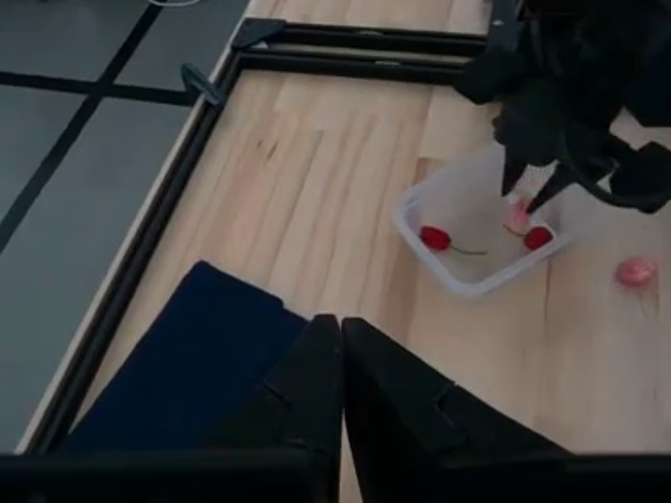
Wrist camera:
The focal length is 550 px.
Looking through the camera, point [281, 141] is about 0.654 metres away.
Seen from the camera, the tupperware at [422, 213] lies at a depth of 0.577 metres.
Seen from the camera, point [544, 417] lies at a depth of 0.465 metres.
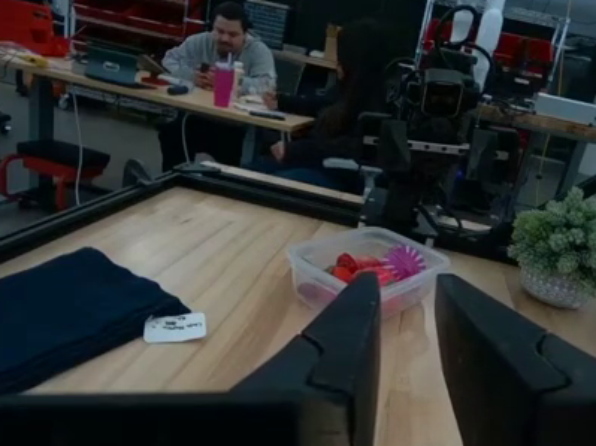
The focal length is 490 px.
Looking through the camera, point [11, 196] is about 2.812 metres away.
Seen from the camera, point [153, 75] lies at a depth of 2.581 metres.
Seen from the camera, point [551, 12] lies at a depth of 4.705 metres.
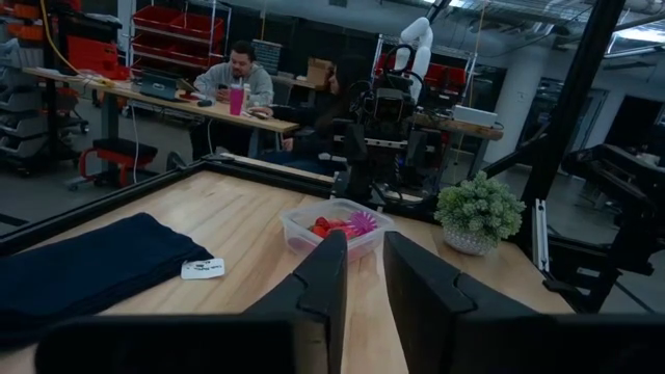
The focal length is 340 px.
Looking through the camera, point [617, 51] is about 4.591 metres away.
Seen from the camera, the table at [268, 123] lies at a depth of 2.120 metres.
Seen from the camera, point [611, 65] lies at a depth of 4.656 metres.
